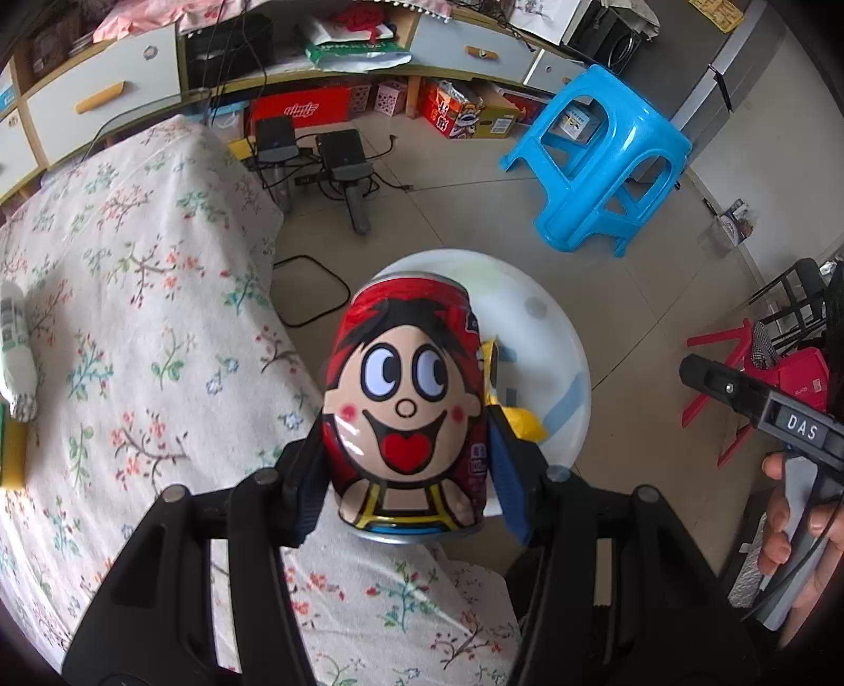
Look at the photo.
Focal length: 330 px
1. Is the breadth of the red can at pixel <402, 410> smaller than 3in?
yes
